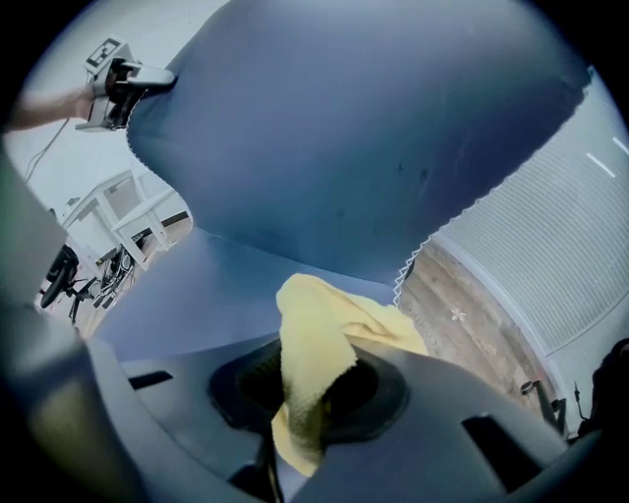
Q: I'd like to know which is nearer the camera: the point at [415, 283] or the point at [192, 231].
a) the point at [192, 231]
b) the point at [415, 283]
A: a) the point at [192, 231]
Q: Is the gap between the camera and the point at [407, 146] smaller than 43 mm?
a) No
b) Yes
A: a) No
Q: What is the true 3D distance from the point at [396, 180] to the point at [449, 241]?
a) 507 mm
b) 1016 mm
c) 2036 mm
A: b) 1016 mm
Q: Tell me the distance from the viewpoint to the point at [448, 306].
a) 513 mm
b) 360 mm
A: a) 513 mm
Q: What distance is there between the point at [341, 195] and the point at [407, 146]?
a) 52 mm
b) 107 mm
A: a) 52 mm
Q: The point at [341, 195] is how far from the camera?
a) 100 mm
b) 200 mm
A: a) 100 mm
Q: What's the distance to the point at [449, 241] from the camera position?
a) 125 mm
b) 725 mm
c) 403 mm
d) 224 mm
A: b) 725 mm
